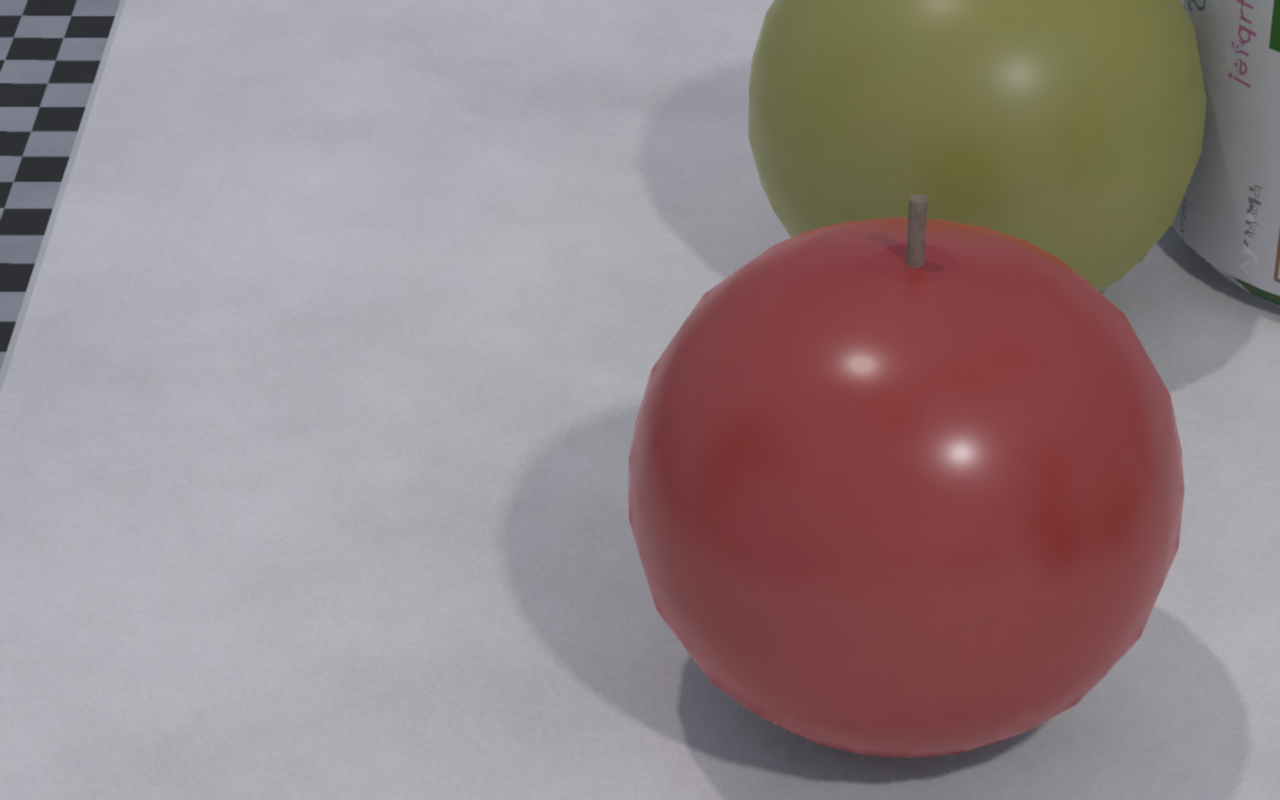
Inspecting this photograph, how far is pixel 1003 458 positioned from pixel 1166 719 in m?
0.07

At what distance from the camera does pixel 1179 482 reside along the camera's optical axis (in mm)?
473

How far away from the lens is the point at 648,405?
47.5 cm

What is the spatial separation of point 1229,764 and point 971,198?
110 millimetres

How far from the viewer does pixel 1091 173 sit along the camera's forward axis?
553 millimetres

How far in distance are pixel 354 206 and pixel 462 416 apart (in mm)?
77

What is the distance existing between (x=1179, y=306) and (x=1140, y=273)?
0.01 meters

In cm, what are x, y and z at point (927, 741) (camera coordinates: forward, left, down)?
(46.7, -4.0, 4.7)

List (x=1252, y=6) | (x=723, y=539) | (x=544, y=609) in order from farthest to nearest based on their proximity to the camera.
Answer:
(x=1252, y=6), (x=544, y=609), (x=723, y=539)

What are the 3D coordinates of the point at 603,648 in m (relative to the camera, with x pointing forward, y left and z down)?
(0.513, 0.006, 0.038)

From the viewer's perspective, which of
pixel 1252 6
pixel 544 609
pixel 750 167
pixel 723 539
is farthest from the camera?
pixel 750 167

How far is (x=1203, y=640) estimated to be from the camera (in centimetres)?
51.5

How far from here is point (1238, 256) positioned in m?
0.59

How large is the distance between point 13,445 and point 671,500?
145 mm

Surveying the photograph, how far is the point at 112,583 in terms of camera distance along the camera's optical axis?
20.77 inches

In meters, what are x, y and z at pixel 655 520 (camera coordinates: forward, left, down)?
(0.469, -0.002, 0.017)

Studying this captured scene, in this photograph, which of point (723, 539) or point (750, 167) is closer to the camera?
point (723, 539)

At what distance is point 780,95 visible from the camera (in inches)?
22.34

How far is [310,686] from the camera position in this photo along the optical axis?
0.51 metres

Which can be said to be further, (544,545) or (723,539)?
(544,545)

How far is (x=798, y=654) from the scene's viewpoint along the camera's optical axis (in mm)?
457

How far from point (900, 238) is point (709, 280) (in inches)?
5.38

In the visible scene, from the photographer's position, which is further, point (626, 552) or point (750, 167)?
point (750, 167)
